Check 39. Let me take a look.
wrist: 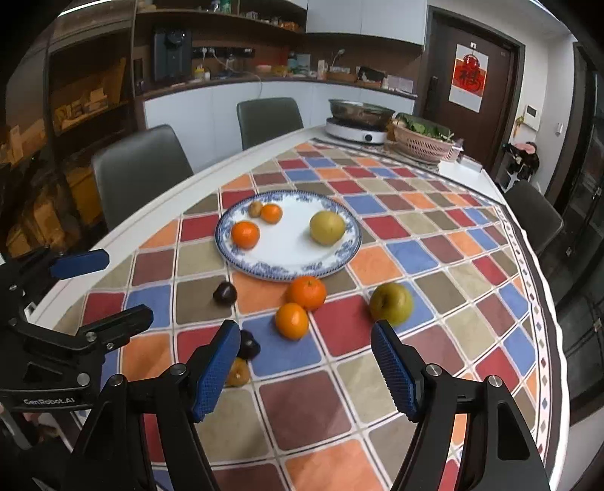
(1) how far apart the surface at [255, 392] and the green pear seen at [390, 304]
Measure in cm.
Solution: 15.6
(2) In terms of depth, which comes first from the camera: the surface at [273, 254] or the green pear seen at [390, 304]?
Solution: green pear seen at [390, 304]
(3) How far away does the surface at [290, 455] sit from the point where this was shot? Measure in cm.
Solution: 14.4
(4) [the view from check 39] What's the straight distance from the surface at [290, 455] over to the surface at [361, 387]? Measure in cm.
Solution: 9.2
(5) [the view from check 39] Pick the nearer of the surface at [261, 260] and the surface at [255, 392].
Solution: surface at [255, 392]
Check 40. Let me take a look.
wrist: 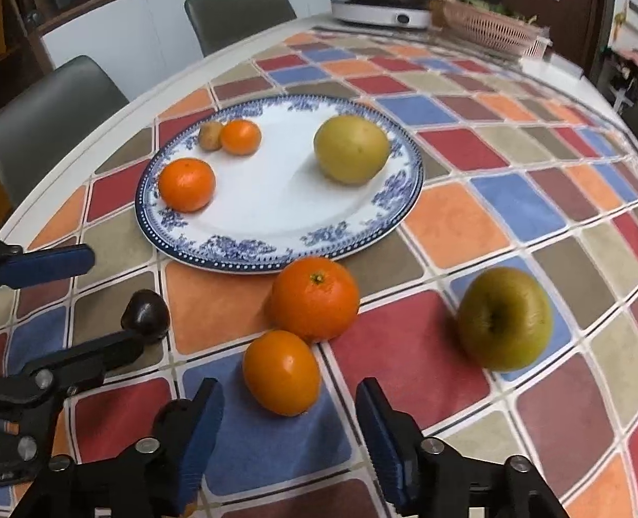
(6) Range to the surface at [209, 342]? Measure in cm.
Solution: 15.3
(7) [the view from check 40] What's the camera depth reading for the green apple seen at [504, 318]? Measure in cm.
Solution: 11.6
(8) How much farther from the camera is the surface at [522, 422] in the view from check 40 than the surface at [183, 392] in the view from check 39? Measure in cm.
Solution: 5.6
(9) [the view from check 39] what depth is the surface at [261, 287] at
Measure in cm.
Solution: 27.4
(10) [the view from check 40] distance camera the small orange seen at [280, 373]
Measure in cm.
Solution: 11.6
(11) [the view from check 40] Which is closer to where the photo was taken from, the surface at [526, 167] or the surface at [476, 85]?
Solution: surface at [526, 167]
